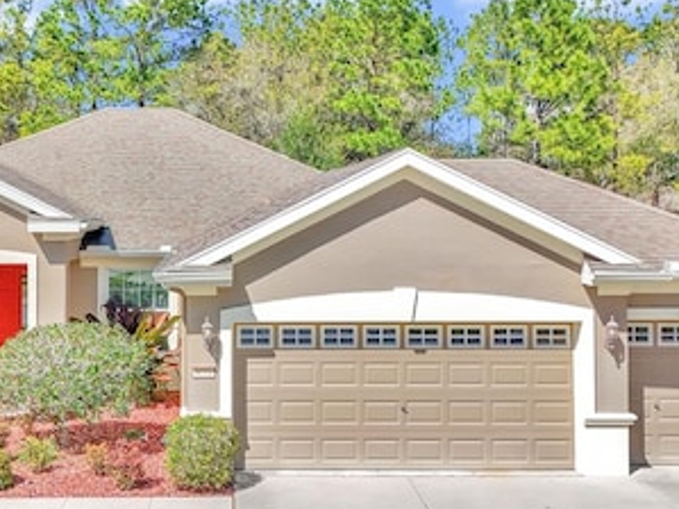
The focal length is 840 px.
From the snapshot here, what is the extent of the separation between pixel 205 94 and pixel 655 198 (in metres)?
22.1

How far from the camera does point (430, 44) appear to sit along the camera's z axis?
38777 mm

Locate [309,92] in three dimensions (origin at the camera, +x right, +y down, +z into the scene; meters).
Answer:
(-1.43, -7.34, 38.77)

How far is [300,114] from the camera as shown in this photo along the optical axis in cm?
3665

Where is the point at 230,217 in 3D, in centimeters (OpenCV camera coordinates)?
(-239, -81, 1826)

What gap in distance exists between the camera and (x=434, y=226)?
1239 cm

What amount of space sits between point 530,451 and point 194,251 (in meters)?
5.96

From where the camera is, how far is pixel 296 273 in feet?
39.9

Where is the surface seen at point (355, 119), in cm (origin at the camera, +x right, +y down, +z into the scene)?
(60, -587, 3747)

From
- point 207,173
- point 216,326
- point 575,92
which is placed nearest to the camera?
point 216,326

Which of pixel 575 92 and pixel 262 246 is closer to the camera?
pixel 262 246

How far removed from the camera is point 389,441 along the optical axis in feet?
40.3

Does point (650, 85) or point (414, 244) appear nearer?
point (414, 244)

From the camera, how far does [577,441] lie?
12.5 metres

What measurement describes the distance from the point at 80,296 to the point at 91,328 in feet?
13.0

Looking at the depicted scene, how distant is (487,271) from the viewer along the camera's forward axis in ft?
40.7

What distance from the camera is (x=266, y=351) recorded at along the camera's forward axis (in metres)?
12.2

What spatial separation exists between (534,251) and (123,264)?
8504mm

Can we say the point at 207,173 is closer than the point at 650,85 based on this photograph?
Yes

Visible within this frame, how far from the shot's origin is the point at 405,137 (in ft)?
124

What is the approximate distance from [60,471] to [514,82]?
29823 millimetres

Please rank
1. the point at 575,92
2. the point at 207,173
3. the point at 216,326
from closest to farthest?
the point at 216,326 < the point at 207,173 < the point at 575,92

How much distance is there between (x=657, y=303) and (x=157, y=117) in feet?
51.7
